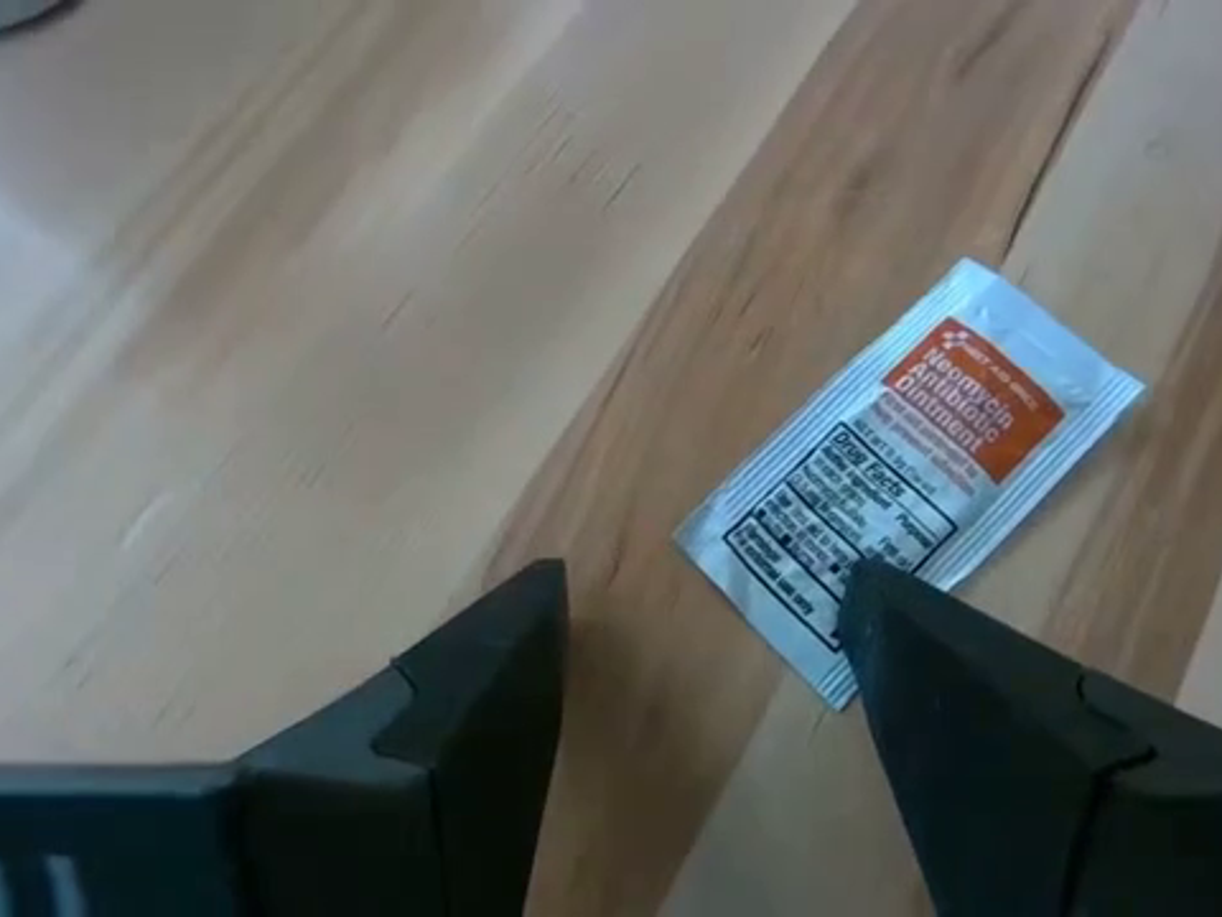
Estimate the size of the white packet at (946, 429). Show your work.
Real span ~ 6.0 cm
Endpoints: (752, 625), (1054, 322)
Apparent span = sqrt((1054 - 752)**2 + (625 - 322)**2) = 428 px
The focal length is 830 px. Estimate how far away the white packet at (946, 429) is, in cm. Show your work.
Depth = focal length * real span / apparent span = 830 * 6.0 / 428 = 11.6 cm
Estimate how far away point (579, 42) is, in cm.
13.8
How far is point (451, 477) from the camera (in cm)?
11.4
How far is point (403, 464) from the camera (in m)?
0.115
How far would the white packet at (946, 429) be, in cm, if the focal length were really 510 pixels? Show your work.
Depth = focal length * real span / apparent span = 510 * 6.0 / 428 = 7.1 cm
